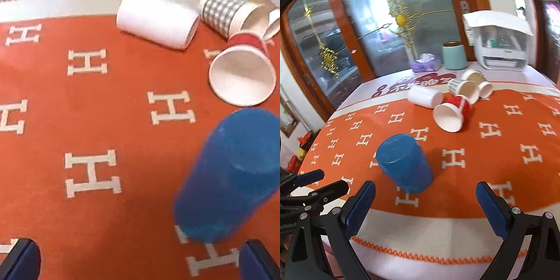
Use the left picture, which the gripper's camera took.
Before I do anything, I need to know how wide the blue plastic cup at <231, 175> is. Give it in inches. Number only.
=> 2.1
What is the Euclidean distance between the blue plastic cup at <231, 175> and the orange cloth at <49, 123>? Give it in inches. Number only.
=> 7.6
